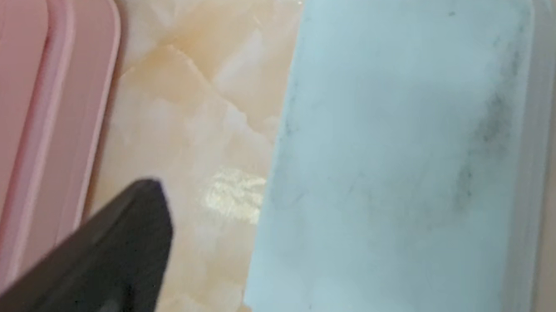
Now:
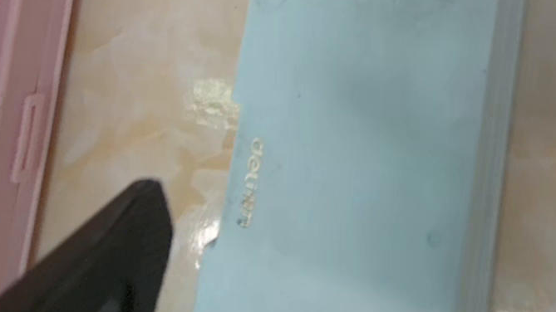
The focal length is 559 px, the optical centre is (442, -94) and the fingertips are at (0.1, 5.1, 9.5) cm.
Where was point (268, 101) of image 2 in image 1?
[279, 306]
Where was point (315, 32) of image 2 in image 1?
[328, 235]
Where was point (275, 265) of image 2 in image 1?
out of view
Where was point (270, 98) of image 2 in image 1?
[281, 304]
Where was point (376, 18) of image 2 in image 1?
[390, 224]
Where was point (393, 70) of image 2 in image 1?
[406, 283]
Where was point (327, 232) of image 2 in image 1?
out of view
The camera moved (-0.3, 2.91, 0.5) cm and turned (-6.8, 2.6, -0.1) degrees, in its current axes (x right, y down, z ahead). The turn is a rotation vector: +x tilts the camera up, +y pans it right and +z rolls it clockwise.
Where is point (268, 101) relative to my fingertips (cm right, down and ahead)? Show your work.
Match in image 1: (279, 306)
Lens distortion: small, but non-square pixels can throw off triangulation
Estimated depth ≈ 13.6 cm
Right of the camera ≈ -4.3 cm
Down from the camera ≈ 4.4 cm
From the fingertips = (right, down, depth) - fingertips = (-4.3, 4.4, 13.6) - (0.1, 5.1, 9.5) = (-4.4, -0.7, 4.1) cm
Between the fingers? no
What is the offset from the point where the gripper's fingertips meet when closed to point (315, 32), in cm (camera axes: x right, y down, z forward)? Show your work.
Match in image 1: (328, 235)
Lens distortion: small, but non-square pixels can throw off triangulation
Estimated depth ≈ 13.6 cm
Right of the camera ≈ -3.1 cm
Down from the camera ≈ 2.9 cm
From the fingertips = (right, down, depth) - fingertips = (-3.1, 2.9, 13.6) - (0.1, 5.1, 9.5) = (-3.2, -2.2, 4.1) cm
Between the fingers? no
